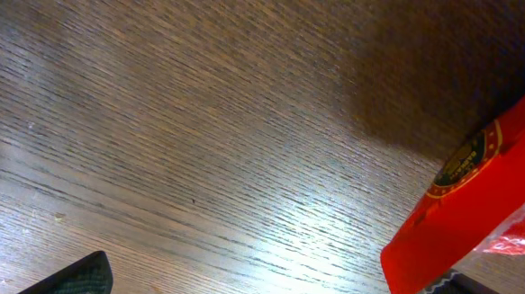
1. distance left right from fingers to the red packet near (x=472, y=216)? Answer in centimeters. Round it.
Right 6 centimetres.
2. From the hand camera, give the red packet near (x=472, y=216)'s vertical offset from the gripper centerline. Answer in centimeters. Round it.
Up 3 centimetres.
3. how far away is the red packet near (x=472, y=216) from the camera in this shot
Answer in centimeters. Round it.
7 centimetres.
